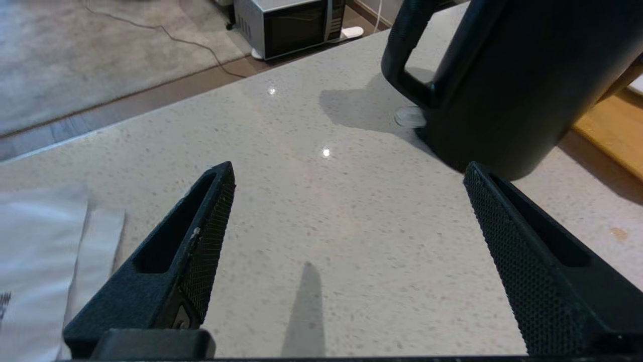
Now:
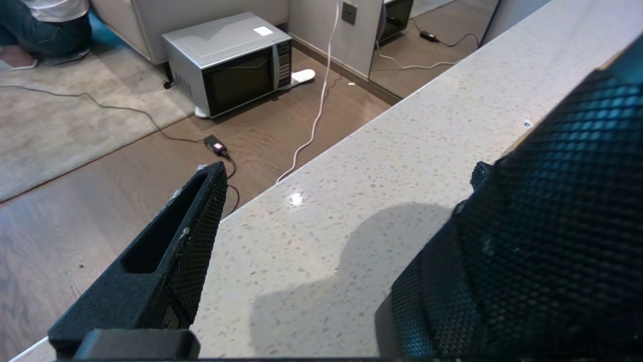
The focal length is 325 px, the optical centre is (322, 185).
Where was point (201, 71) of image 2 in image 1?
[263, 14]
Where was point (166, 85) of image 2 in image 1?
[228, 27]
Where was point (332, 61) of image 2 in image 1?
[381, 21]
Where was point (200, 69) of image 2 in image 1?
[262, 12]
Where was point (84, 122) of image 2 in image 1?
[158, 50]
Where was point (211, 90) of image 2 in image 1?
[269, 34]
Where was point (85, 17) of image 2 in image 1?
out of view
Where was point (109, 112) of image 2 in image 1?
[178, 45]
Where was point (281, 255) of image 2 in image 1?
[336, 80]
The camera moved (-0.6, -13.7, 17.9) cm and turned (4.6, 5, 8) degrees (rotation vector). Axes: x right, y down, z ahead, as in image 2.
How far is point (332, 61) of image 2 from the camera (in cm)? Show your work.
In image 1: (381, 21)
Lens distortion: small
Without the rotation = (381, 21) rotated by (-4.6, -5, -8) degrees = (330, 49)
Disparity in y = 49 - 61 = -12 px
Pixels from centre = 49 - 185 = -136 px
Depth = (focal length × move down - pixels from centre × move ahead) / disparity = (325 × (-13.7) - (-136) × 17.9) / (-12) = (-4452.5 - (-2434.4)) / (-12) = -2018.1 / (-12) = 168.2 cm
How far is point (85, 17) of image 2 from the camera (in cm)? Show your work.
In image 1: out of view, so can't triangulate
Depth by eye ≈ 150.0 cm
